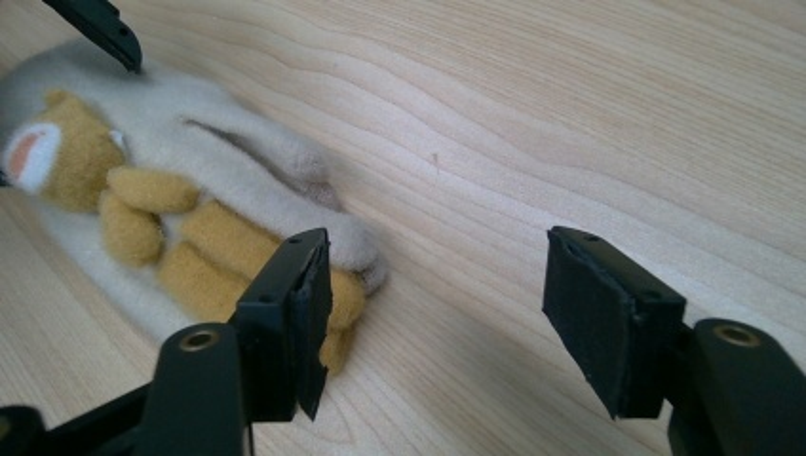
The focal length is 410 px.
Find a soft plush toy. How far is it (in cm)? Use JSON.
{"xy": [177, 190], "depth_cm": 14.1}
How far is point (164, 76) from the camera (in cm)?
18.2
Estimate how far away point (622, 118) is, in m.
0.160
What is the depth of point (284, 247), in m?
0.086
